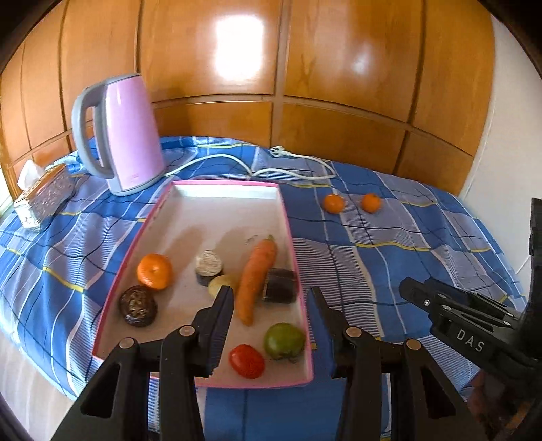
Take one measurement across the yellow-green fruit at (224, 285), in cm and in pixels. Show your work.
True span ~ 3.0 cm
Opposite edges: (207, 288), (237, 283)
Span in pixels = sqrt((237 - 207)**2 + (288 - 283)**2) = 30 px
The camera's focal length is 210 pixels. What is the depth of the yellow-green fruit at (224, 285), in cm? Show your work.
Depth = focal length * true span / span in pixels = 210 * 3.0 / 30 = 21.0 cm
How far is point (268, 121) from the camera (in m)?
0.48
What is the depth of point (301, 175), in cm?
41.6
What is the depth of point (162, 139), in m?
0.48
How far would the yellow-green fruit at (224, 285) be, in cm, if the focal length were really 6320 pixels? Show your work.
Depth = focal length * true span / span in pixels = 6320 * 3.0 / 30 = 632.0 cm
